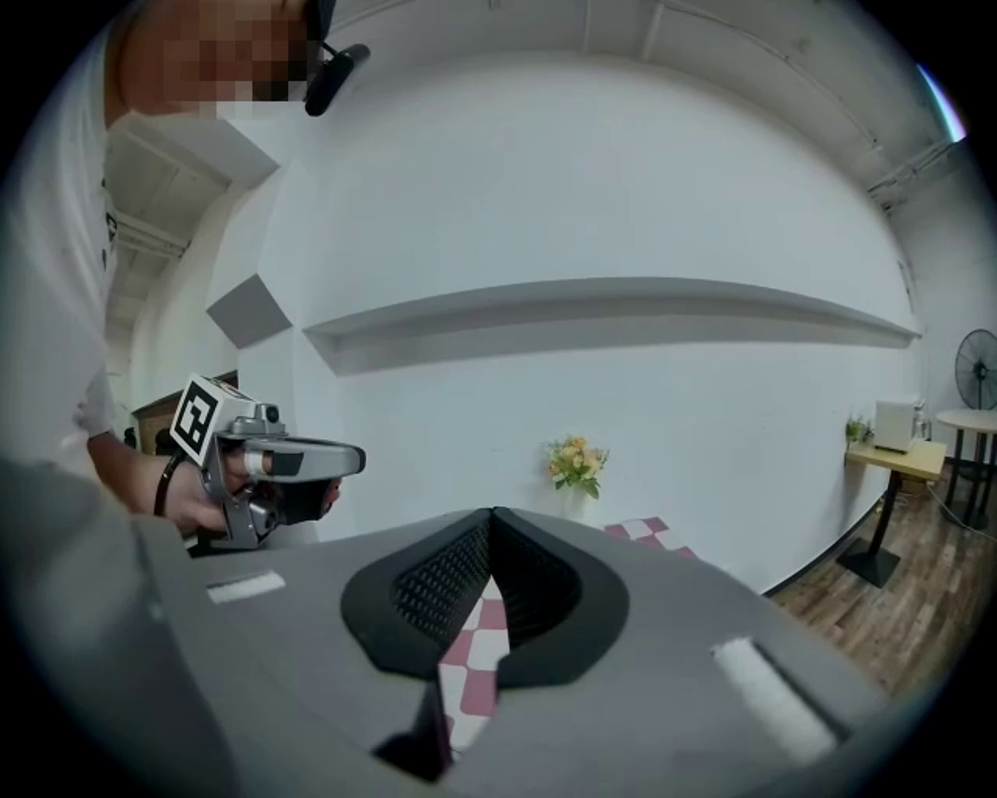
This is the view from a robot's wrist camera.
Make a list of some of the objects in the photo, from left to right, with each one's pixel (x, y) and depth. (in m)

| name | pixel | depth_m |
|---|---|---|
| yellow flower bouquet | [572, 463] | 0.548 |
| white vase | [577, 505] | 0.597 |

